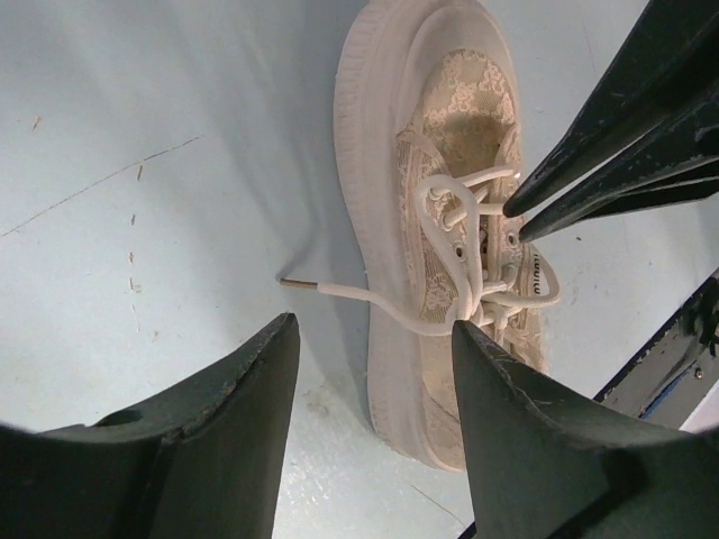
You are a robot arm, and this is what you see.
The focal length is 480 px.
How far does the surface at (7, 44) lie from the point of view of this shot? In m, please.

0.175 m

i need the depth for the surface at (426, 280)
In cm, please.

21.7 cm

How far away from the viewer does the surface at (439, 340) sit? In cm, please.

22.2 cm

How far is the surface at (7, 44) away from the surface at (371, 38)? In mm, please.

137 mm

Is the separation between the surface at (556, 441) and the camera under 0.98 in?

no

